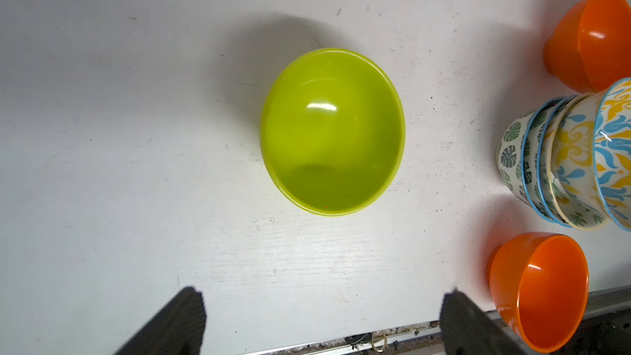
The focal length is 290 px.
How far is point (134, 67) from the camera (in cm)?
21.1
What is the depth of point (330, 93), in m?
0.24
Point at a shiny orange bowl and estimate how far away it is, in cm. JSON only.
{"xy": [528, 300], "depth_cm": 33.3}
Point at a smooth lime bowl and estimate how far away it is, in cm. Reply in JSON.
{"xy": [331, 131], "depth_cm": 25.1}
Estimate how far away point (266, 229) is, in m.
0.25
